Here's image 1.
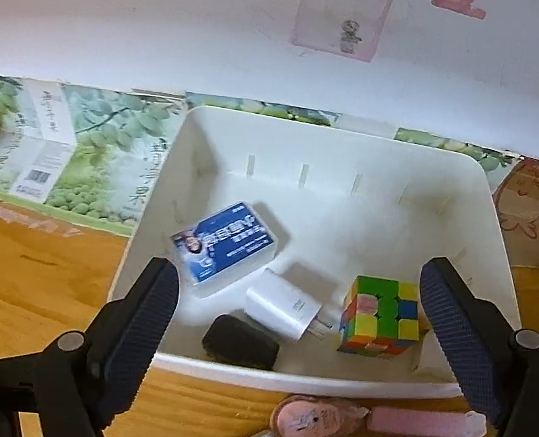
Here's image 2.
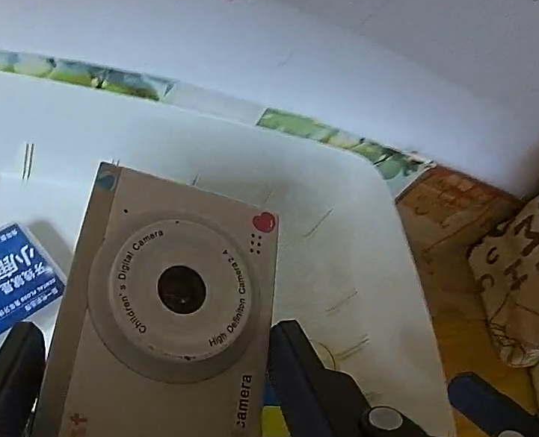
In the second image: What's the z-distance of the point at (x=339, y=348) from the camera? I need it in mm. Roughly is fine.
About 323 mm
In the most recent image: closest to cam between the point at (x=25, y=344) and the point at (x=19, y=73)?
The point at (x=25, y=344)
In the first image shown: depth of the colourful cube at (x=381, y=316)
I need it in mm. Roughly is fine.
About 281 mm
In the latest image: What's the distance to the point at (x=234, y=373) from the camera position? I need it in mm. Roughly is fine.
About 109 mm
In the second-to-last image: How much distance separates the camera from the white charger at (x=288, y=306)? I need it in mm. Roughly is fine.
About 284 mm
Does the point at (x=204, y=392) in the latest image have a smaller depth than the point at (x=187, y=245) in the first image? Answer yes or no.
Yes
